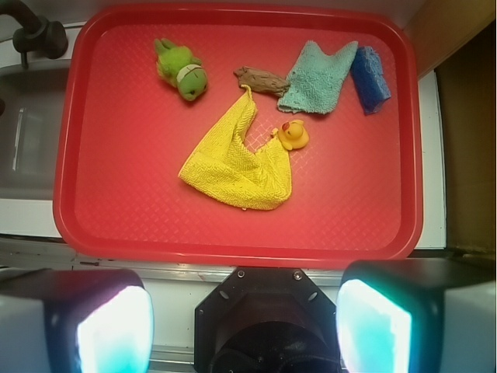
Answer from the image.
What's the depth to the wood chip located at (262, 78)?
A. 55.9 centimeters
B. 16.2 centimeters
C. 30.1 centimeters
C
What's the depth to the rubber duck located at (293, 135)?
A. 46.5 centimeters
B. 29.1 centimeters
B
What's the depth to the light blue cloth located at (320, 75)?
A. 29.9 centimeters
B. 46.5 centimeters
A
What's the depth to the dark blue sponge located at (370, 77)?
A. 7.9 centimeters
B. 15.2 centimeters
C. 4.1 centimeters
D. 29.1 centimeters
D
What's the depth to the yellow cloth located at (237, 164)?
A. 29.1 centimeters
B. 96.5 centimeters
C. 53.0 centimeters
A
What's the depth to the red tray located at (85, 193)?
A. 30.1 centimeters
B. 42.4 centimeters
A
